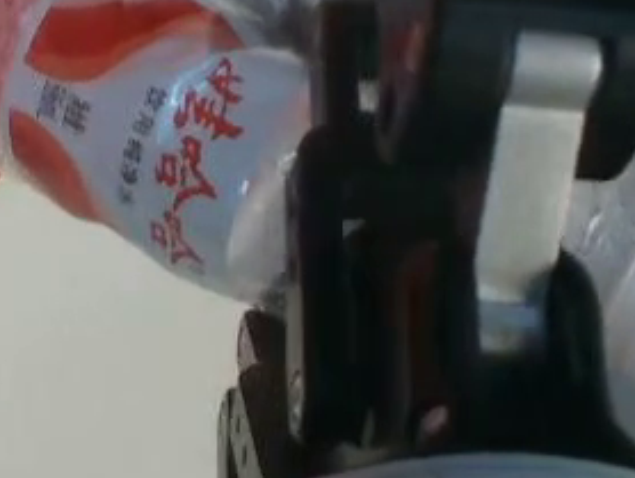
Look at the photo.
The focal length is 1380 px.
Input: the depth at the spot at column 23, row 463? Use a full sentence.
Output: From the lens, the spot at column 23, row 463 is about 524 millimeters away.
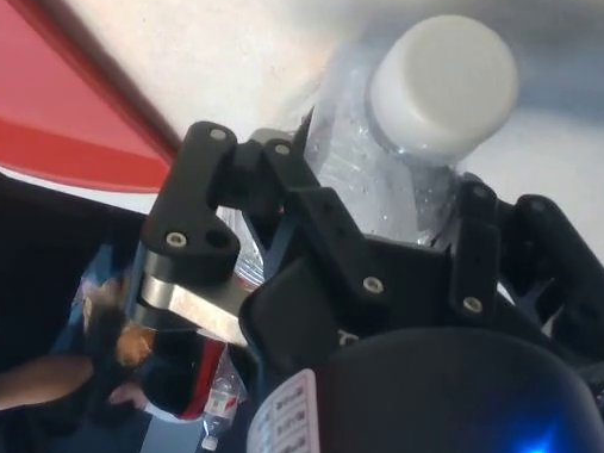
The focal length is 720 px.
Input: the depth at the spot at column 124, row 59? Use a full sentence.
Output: From the lens, the spot at column 124, row 59 is about 327 millimeters away.
